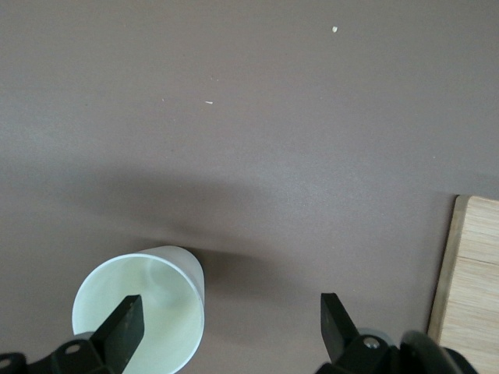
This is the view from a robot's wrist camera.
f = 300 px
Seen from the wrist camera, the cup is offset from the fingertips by 6.2 cm left.
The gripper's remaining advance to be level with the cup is 8.9 cm.
